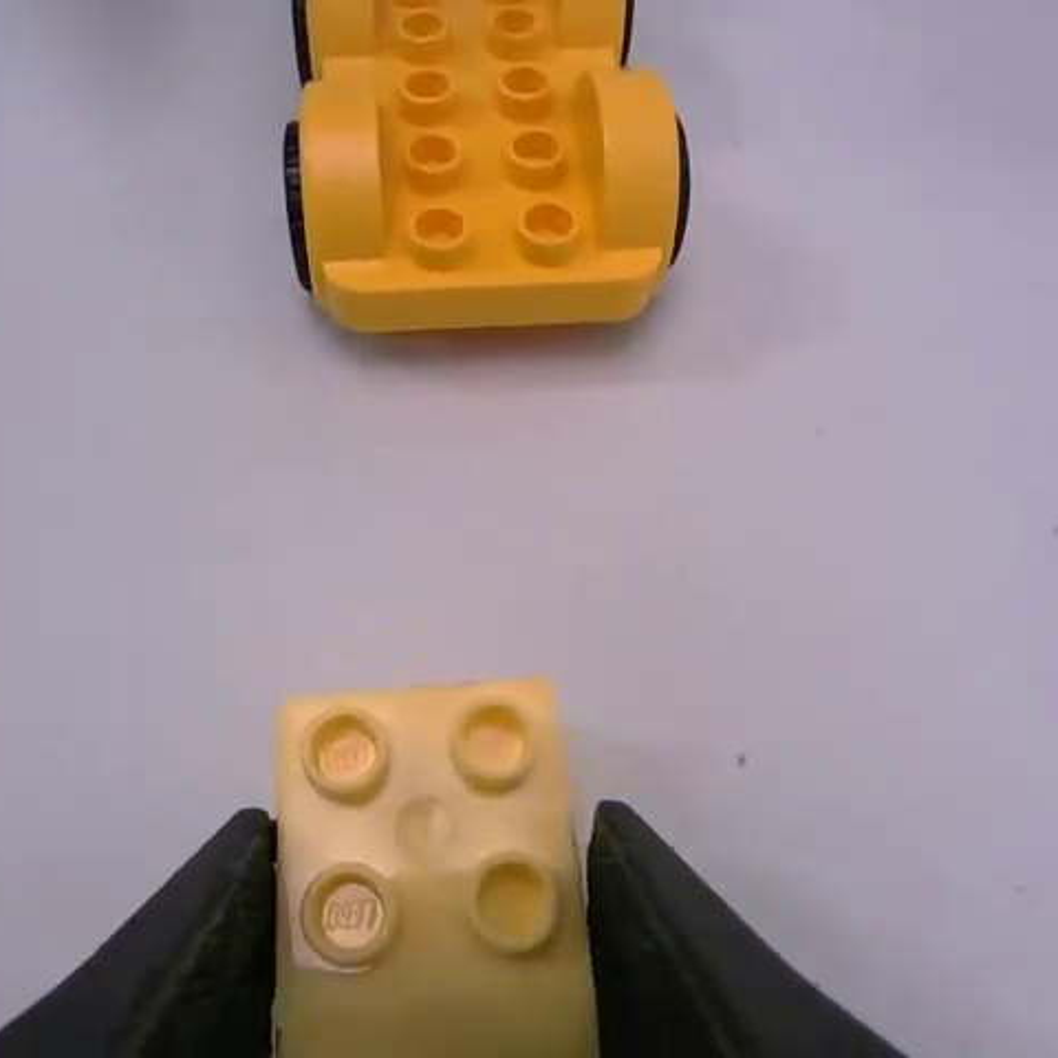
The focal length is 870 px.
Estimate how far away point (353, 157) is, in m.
0.122
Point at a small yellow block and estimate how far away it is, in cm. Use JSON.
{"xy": [424, 849], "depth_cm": 8.9}
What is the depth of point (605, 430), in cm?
13.7
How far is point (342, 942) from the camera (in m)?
0.085
